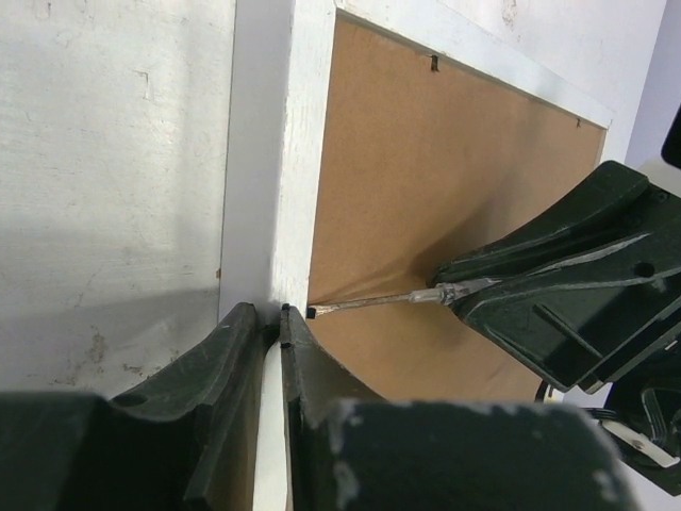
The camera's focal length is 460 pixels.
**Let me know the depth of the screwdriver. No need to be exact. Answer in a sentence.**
It's 8 inches away.

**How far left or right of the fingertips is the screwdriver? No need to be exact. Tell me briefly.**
Close to 3 inches to the right.

